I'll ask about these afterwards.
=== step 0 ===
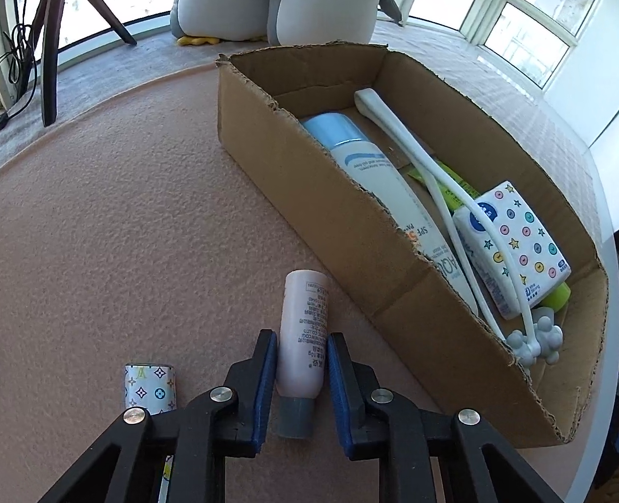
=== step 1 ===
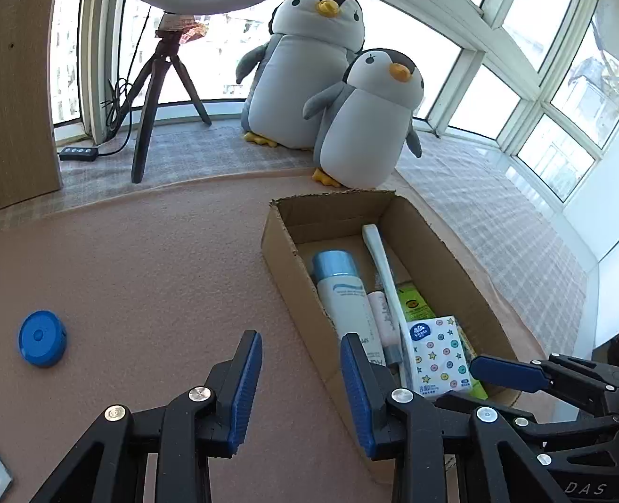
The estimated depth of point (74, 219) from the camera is 24.4 cm.
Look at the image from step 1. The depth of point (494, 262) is 43.5 cm.
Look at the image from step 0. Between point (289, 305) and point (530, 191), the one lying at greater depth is point (530, 191).
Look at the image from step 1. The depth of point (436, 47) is 58.6 cm.
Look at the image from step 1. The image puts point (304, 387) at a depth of 21.5 cm.
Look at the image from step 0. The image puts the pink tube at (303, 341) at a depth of 11.0 cm.
